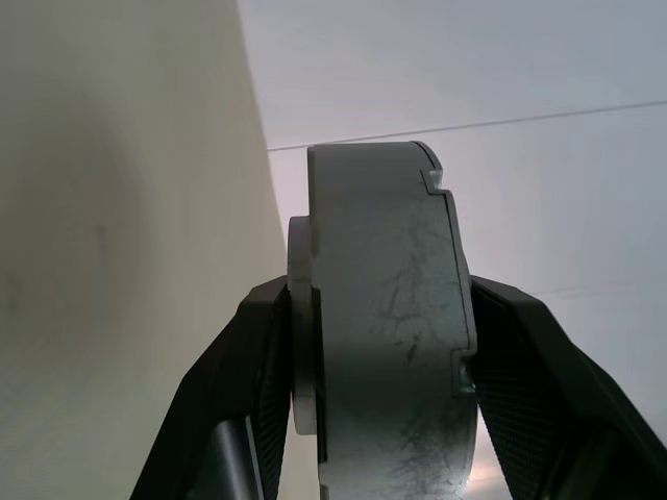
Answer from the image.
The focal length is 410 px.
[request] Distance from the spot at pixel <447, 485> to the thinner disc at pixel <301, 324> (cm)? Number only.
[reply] 4.4
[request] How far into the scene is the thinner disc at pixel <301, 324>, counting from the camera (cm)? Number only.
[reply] 8.3
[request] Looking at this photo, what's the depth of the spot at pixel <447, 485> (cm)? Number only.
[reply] 8.2
